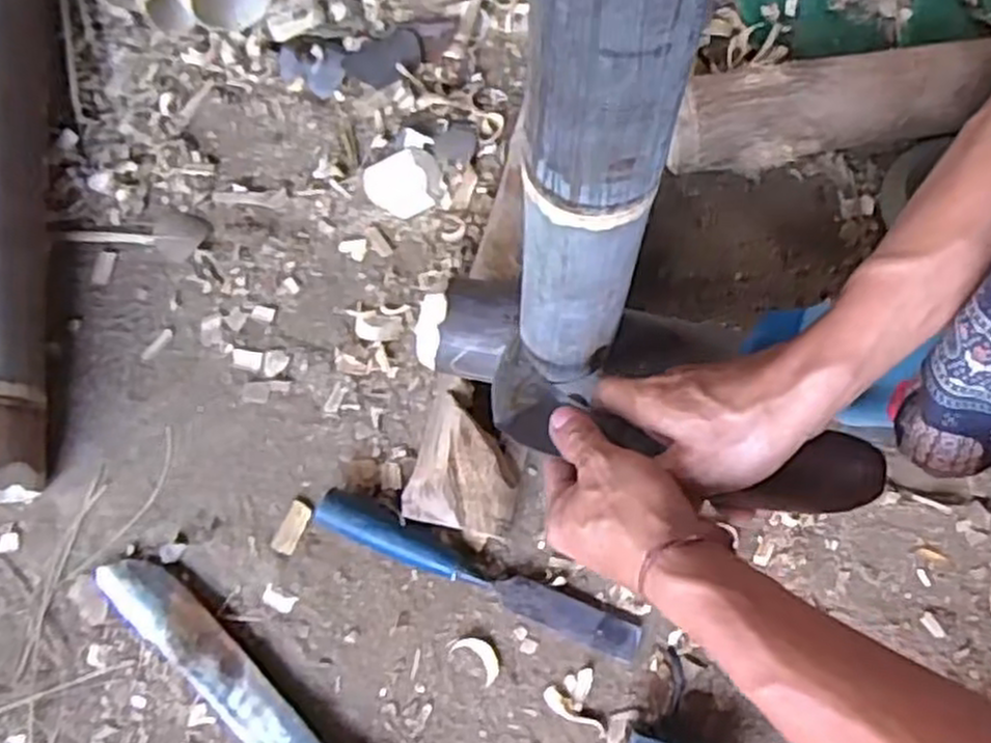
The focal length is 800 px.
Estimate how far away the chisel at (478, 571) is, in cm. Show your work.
Edge pixels: (318, 501), (643, 646)
Actual size ≈ 23.8 cm
Size in pixels = √((643 - 318)² + (646 - 501)²) = 356 px
Depth = focal length · actual size / size in pixels = 800 · 23.8 / 356 = 53.5 cm
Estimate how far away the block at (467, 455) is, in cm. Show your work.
Edge pixels: (454, 387), (413, 521)
Actual size ≈ 9.5 cm
Size in pixels = √((454 - 413)² + (521 - 387)²) = 140 px
Depth = focal length · actual size / size in pixels = 800 · 9.5 / 140 = 54.3 cm
